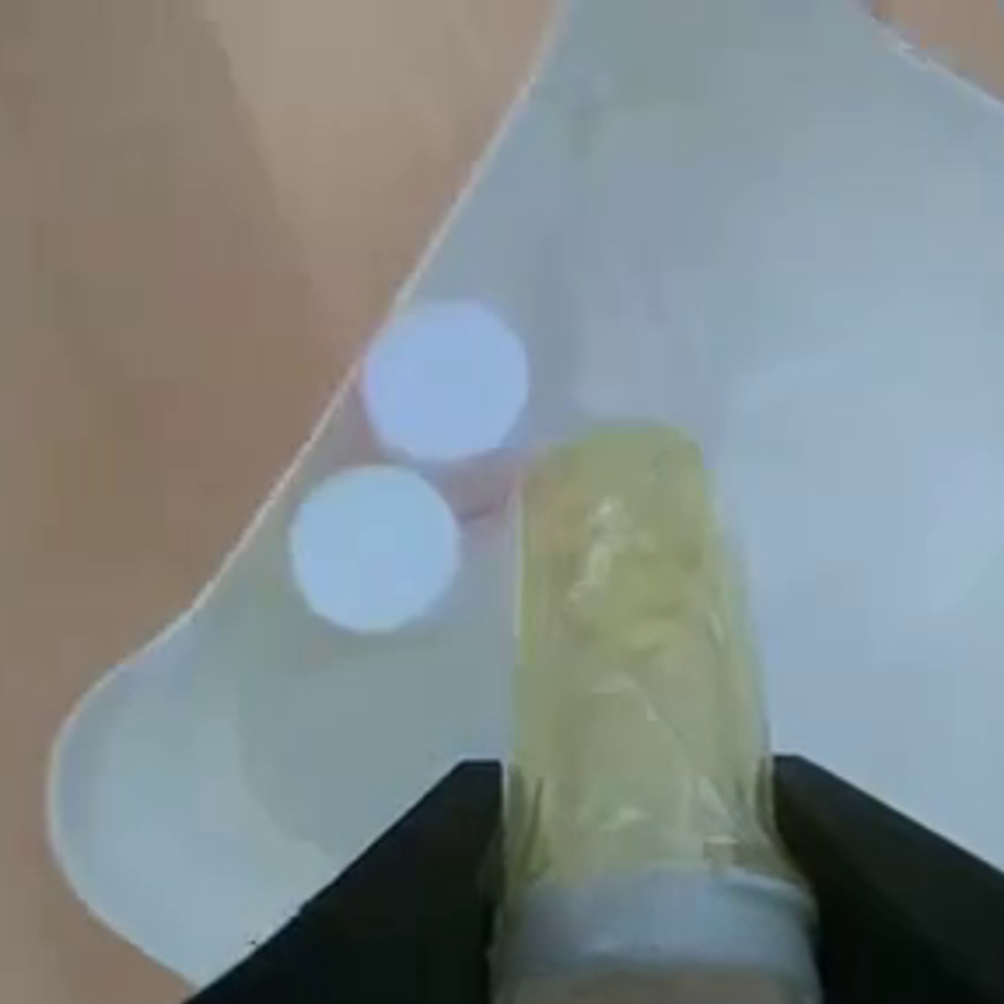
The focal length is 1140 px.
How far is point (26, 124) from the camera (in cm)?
24.1
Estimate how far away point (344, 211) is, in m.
0.244
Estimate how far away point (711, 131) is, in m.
0.244
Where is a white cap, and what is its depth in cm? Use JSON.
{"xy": [376, 522], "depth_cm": 17.7}
